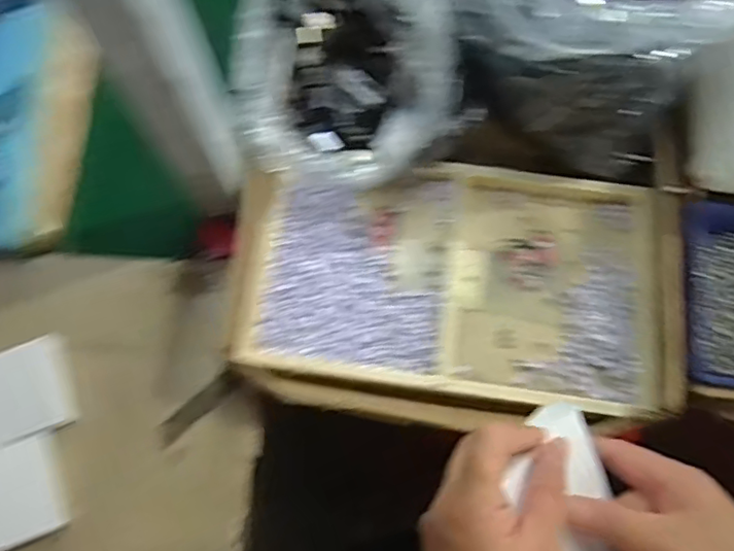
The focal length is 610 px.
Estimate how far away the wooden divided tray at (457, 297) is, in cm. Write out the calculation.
Edge pixels: (229, 297), (682, 297)
Actual size ≈ 37.4 cm
Apparent size = 682 - 229 = 453 px
Depth = focal length · actual size / apparent size = 610 · 37.4 / 453 = 50.4 cm
